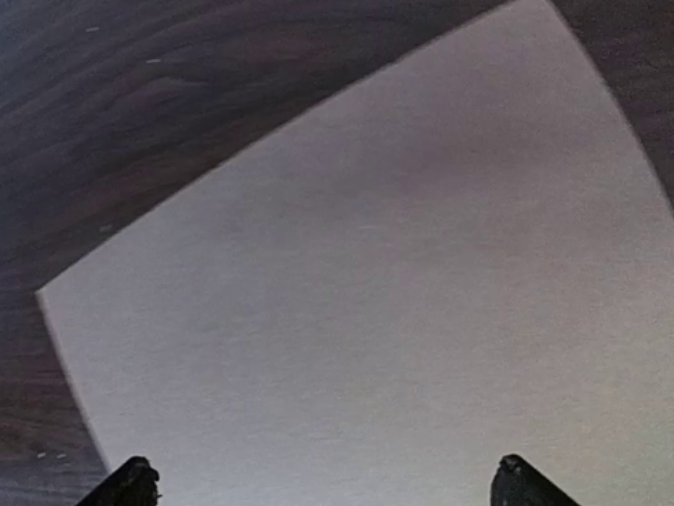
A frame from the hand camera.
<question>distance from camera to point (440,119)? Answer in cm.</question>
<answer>Maybe 18.4 centimeters.</answer>
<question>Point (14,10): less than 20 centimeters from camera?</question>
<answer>no</answer>
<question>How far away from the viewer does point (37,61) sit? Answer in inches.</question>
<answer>10.0 inches, roughly.</answer>
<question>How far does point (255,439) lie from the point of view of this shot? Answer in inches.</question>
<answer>8.1 inches, roughly.</answer>
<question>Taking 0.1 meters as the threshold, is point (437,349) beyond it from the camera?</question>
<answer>yes</answer>
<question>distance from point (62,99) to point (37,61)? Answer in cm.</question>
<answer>5.0 centimeters or so.</answer>
